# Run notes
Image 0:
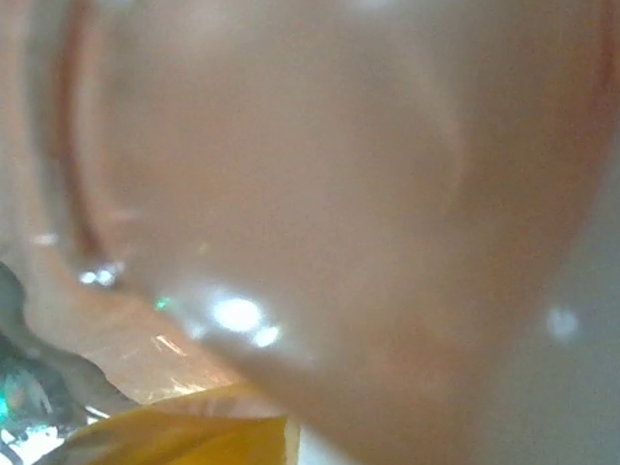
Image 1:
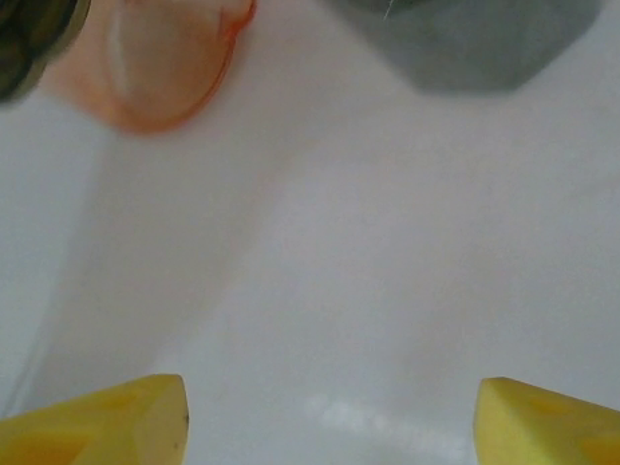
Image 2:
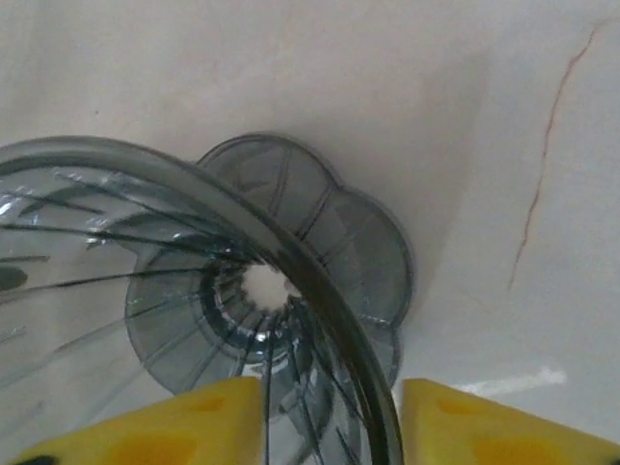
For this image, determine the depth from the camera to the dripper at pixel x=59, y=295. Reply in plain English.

13 centimetres or so.

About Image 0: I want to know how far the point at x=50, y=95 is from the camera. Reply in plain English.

It's roughly 17 centimetres from the lens.

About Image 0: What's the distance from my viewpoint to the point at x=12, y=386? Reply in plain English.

I'd say 31 centimetres.

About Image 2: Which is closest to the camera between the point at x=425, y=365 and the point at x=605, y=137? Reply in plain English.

The closer one is the point at x=605, y=137.

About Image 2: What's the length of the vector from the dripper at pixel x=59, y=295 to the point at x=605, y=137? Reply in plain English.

Close to 14 centimetres.

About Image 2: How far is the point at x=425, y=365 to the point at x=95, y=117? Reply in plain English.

13 centimetres

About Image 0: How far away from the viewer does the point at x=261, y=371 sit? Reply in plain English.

Somewhere near 13 centimetres.

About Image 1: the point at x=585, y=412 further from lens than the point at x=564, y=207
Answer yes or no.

No

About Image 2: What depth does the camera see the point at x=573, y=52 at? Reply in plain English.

13 centimetres, roughly.

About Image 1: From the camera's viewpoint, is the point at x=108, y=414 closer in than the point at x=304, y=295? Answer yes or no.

Yes

